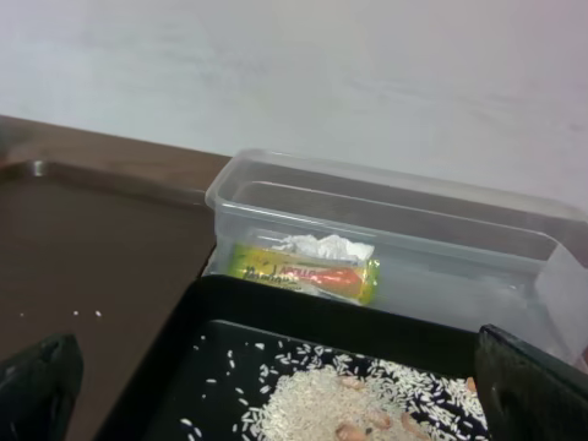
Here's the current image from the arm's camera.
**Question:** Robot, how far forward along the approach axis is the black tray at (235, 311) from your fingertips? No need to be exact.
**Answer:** 19 cm more.

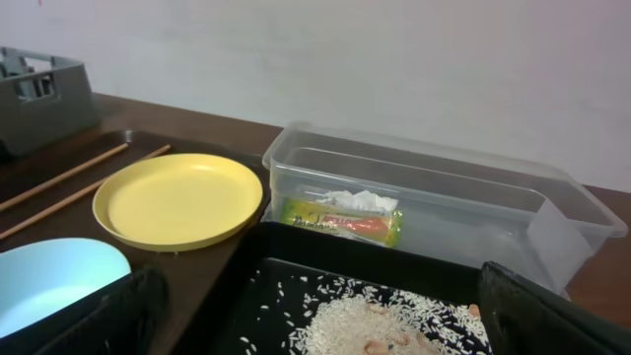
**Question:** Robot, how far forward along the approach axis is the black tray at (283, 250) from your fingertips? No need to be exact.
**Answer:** 19 cm more.

